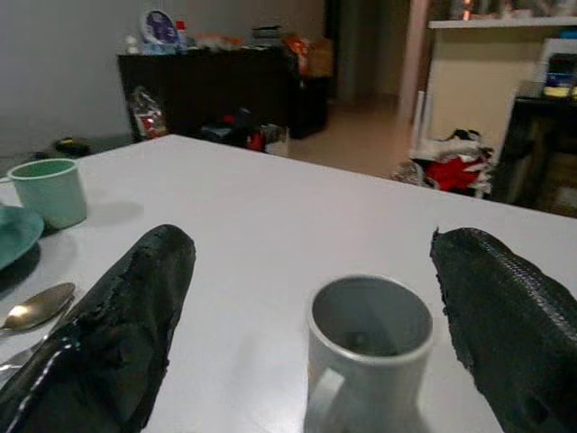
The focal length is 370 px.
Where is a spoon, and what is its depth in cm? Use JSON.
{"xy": [39, 308], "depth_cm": 33.5}
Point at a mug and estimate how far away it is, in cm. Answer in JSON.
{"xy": [371, 333], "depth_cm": 27.1}
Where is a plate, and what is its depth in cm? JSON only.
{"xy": [21, 225], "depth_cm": 45.9}
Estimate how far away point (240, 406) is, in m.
0.262
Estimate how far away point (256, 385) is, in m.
0.278
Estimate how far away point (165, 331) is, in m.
0.078
